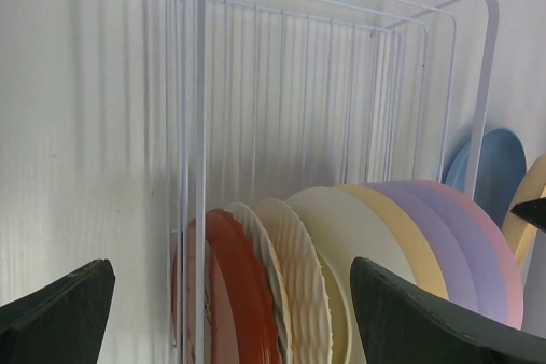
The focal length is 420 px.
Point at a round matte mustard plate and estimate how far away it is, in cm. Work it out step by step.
Location: (417, 248)
Endpoints: (360, 185), (447, 293)
Size in pixels = √((447 - 360)² + (293 - 185)²) = 139 px
Real size ≈ 9.9 cm
Depth = focal length · real size / size in pixels = 420 · 9.9 / 139 = 29.9 cm
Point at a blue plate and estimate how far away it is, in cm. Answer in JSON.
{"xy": [503, 158], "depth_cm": 63.1}
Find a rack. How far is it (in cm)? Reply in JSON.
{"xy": [306, 80], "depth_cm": 42.6}
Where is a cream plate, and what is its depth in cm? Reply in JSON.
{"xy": [299, 264], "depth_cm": 26.9}
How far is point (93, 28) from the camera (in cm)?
31.6
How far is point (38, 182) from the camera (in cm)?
31.9
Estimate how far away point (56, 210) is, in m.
0.33
